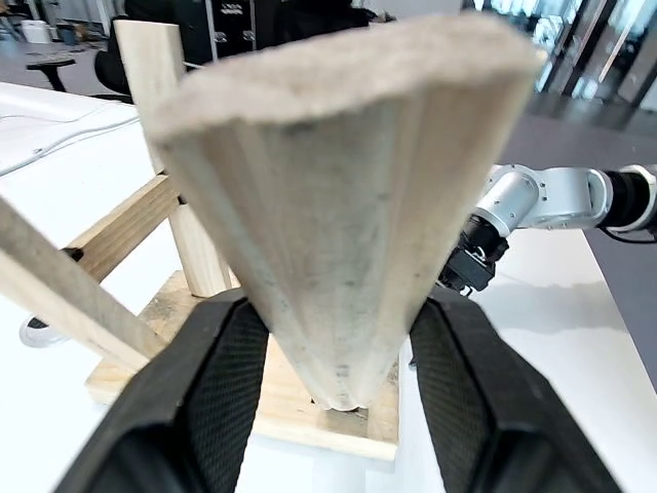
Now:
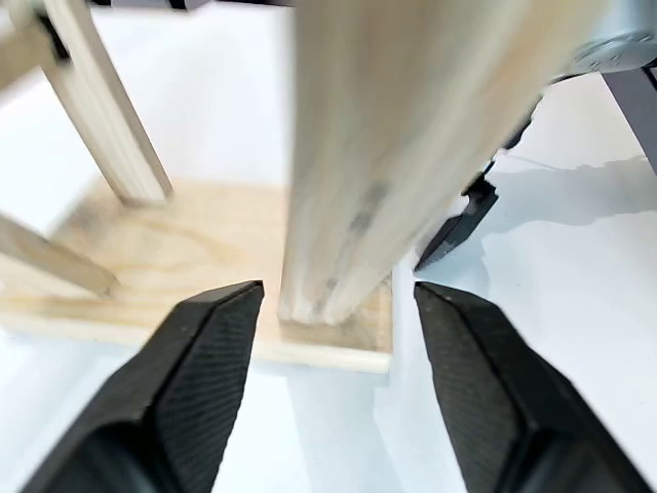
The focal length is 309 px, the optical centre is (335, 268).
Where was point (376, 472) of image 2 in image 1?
out of view
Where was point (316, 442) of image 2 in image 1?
out of view
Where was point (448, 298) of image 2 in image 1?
on the gripper
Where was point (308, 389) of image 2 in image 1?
[330, 470]
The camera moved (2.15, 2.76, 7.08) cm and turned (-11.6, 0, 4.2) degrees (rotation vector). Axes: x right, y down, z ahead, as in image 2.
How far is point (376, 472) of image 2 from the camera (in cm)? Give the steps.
In image 1: out of view, so can't triangulate
Estimated depth ≈ 16.1 cm
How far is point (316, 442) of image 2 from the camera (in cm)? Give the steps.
In image 1: out of view, so can't triangulate
Estimated depth ≈ 16.9 cm
